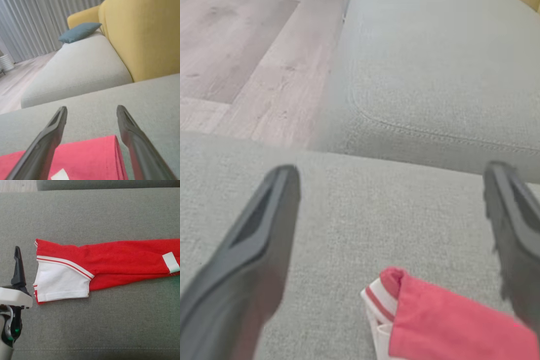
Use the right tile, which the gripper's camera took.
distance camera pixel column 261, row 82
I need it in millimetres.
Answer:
1413mm
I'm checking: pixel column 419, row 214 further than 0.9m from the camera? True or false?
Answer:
False
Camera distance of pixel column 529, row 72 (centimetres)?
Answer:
74.6cm
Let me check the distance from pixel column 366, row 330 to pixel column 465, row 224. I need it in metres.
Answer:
0.134m
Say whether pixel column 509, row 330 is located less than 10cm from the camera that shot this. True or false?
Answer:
False
